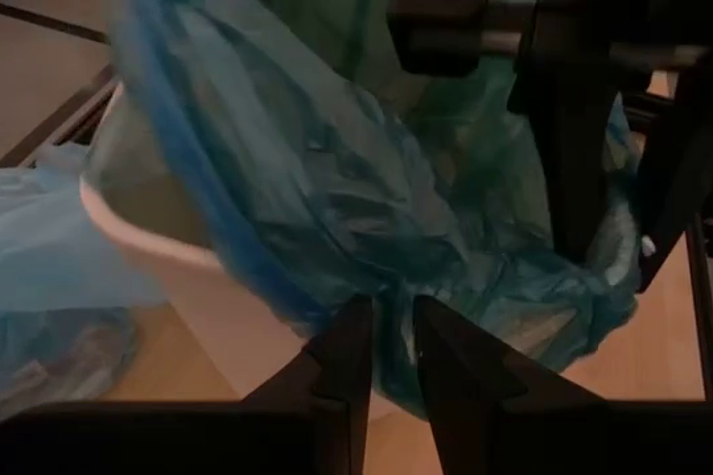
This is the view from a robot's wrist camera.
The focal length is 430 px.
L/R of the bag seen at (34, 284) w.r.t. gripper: Left.
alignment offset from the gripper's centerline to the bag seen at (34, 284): Left by 8.9 in, down by 2.7 in.
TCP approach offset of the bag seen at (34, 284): 6.2 in.
